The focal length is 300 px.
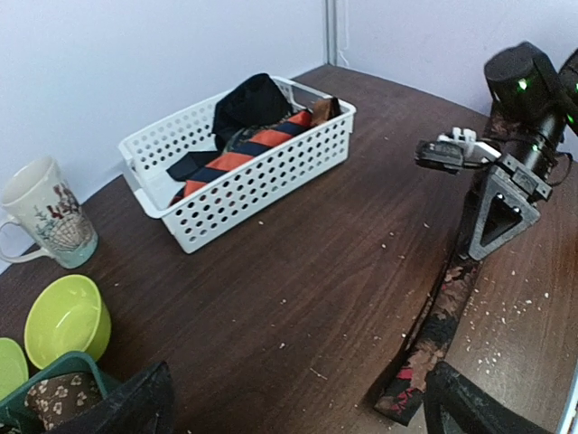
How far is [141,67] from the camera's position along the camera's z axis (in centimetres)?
43.2

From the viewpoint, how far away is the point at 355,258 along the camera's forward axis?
13.10 inches

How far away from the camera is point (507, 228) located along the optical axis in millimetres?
242

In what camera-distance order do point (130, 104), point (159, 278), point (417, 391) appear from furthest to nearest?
point (130, 104), point (159, 278), point (417, 391)

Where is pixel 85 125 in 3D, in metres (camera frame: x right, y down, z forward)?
(-0.351, -0.167, 0.402)

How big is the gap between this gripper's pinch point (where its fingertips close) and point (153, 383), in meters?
0.05

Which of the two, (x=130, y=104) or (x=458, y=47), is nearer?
(x=130, y=104)

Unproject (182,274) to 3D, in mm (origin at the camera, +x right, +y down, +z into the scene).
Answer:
(-132, 56, 333)

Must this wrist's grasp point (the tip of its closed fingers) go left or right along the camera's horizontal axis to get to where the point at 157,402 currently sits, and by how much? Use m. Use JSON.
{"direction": "left", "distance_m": 0.046}

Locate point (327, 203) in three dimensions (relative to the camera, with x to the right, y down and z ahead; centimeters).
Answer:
(4.0, -2.9, 39.3)

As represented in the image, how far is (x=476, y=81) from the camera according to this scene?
566 millimetres

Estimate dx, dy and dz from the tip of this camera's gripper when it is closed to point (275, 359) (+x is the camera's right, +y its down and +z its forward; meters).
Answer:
(-0.020, 0.071, 0.170)

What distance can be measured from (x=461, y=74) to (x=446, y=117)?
0.17 meters

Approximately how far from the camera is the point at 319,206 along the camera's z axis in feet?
1.28

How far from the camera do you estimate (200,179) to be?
13.19 inches

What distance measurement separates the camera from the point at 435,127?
0.51m

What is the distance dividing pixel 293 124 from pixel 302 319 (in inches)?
9.98

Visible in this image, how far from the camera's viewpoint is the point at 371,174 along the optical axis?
42.7 centimetres

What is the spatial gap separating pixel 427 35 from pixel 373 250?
0.58 m

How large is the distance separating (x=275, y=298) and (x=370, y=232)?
5.40 inches

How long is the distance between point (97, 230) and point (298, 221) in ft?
1.00

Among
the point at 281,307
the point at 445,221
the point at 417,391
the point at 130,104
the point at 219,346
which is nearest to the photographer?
the point at 417,391

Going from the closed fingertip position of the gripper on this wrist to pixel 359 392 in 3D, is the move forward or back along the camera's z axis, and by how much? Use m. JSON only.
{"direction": "forward", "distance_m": 0.144}

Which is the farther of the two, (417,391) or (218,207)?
(218,207)

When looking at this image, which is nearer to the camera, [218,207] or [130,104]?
[218,207]

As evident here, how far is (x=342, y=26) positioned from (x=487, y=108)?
0.44m

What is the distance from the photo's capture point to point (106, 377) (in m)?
0.19
